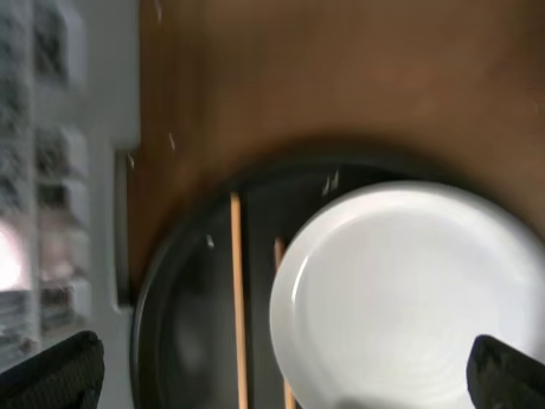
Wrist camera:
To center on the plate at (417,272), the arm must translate right.
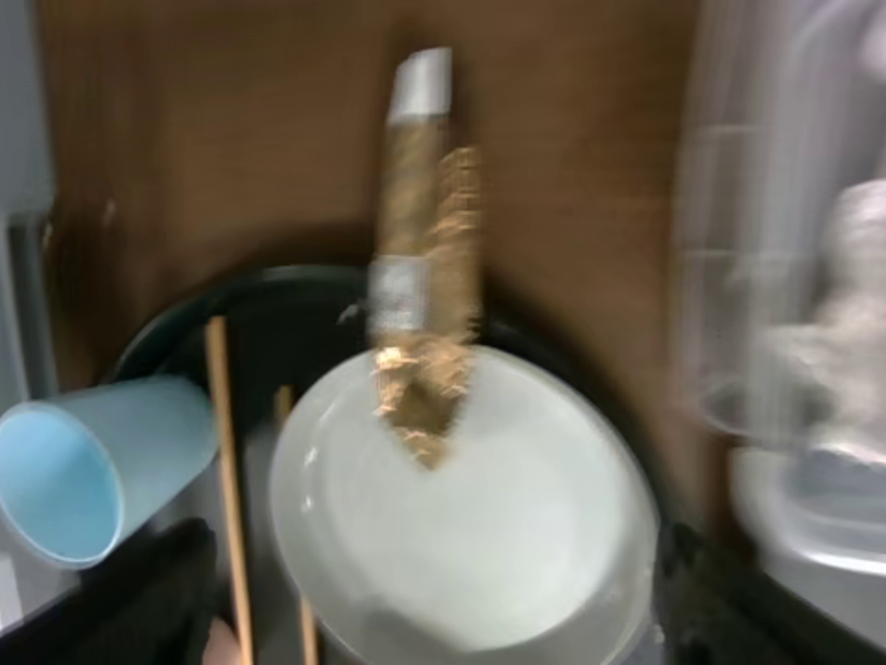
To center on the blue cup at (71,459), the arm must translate left.
